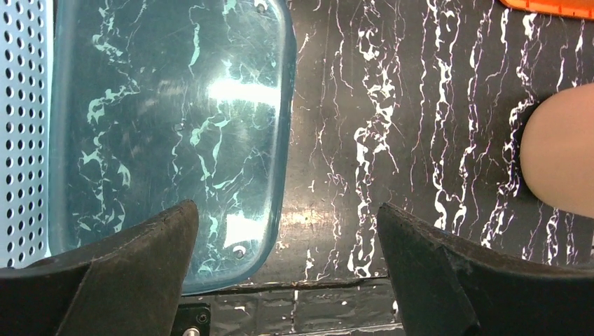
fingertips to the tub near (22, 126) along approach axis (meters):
0.124
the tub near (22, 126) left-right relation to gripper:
left
